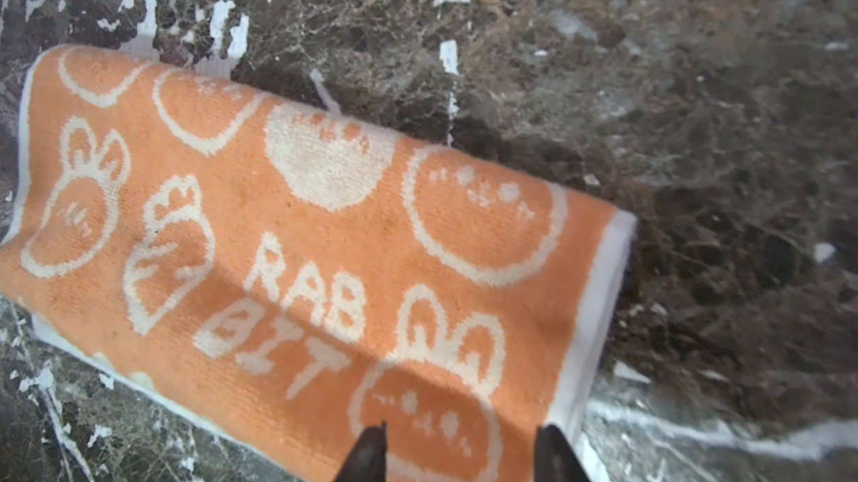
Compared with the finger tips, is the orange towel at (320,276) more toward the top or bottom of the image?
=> Top
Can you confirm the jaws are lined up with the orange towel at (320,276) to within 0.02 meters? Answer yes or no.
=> No
